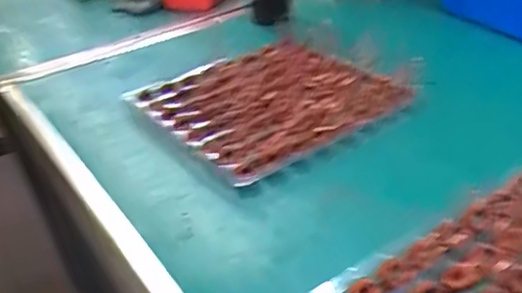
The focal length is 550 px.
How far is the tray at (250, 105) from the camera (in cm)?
69.4
